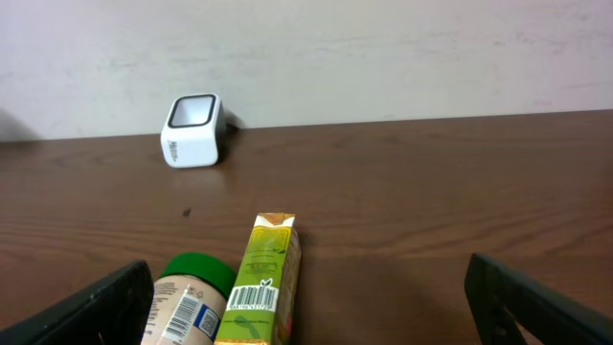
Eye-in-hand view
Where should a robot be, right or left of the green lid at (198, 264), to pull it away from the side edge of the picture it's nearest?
Right
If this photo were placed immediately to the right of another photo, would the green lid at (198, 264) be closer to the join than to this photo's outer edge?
Yes
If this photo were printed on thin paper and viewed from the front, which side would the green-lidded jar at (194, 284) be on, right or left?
Left
